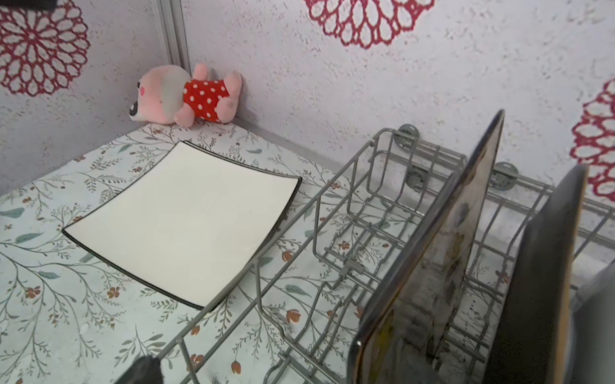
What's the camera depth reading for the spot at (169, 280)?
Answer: 34.0 centimetres
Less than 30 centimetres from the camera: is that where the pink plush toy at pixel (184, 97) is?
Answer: No
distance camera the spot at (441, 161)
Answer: 46.6 centimetres
